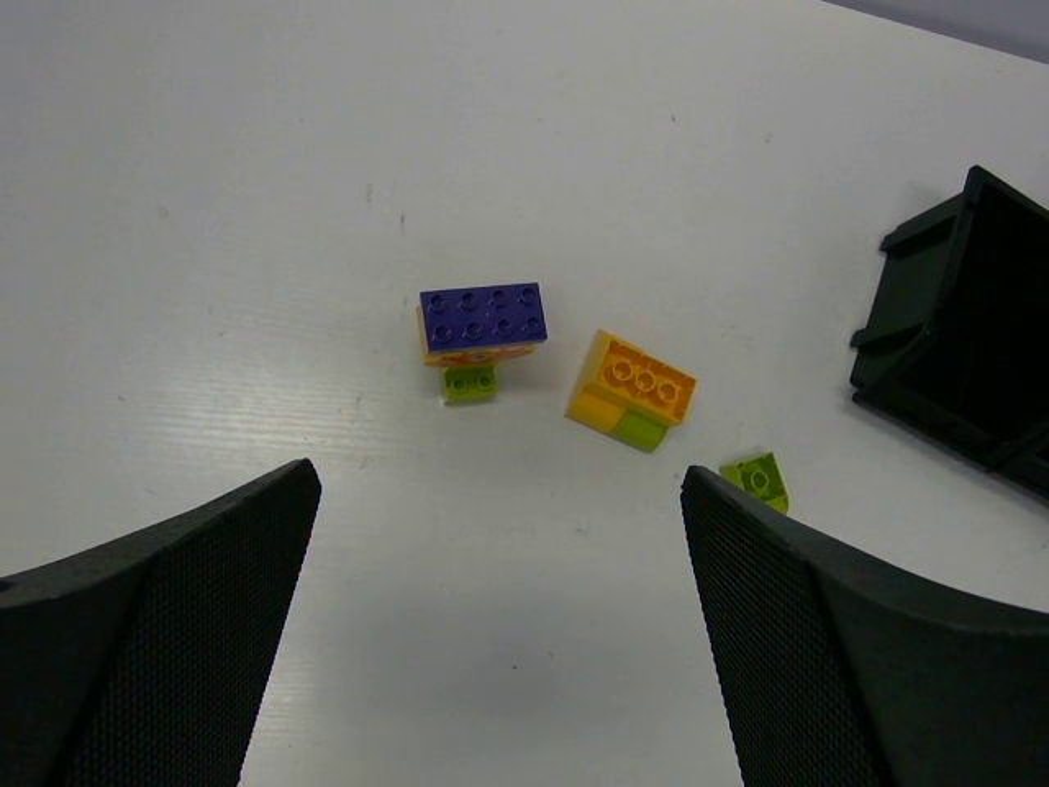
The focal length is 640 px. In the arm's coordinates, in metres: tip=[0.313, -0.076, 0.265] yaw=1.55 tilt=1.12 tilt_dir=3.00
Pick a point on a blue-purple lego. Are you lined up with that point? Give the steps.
Blue-purple lego: at (467, 318)
Spot straight below the gripper: (414, 514)
Gap right in the picture ≈ 0.015 m
Gap up in the picture ≈ 0.094 m
Picture right, in the arm's axes = (cos(yaw), sin(yaw)) = (cos(1.55), sin(1.55)) = (0.021, 1.000)
Picture up, in the arm's axes = (-sin(yaw), cos(yaw)) = (-1.000, 0.021)
Move = gap right · picture right + gap up · picture up = 0.015 · (0.021, 1.000) + 0.094 · (-1.000, 0.021) = (-0.094, 0.017) m
New position = tip + move = (0.313, -0.076) + (-0.094, 0.017) = (0.219, -0.059) m
Distance to move = √((-0.094)² + 0.017²) = 0.096 m
Lined up (within 0.02 m)? 0.096 ≥ 0.02, so no
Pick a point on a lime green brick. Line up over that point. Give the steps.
Lime green brick: at (467, 384)
Spot straight below the gripper: (414, 514)
Gap right in the picture ≈ 0.026 m
Gap up in the picture ≈ 0.077 m
Picture right, in the arm's axes = (cos(yaw), sin(yaw)) = (cos(1.55), sin(1.55)) = (0.021, 1.000)
Picture up, in the arm's axes = (-sin(yaw), cos(yaw)) = (-1.000, 0.021)
Move = gap right · picture right + gap up · picture up = 0.026 · (0.021, 1.000) + 0.077 · (-1.000, 0.021) = (-0.076, 0.028) m
New position = tip + move = (0.313, -0.076) + (-0.076, 0.028) = (0.237, -0.048) m
Distance to move = √((-0.076)² + 0.028²) = 0.081 m
Already lined up (within 0.02 m)? 0.081 ≥ 0.02, so no
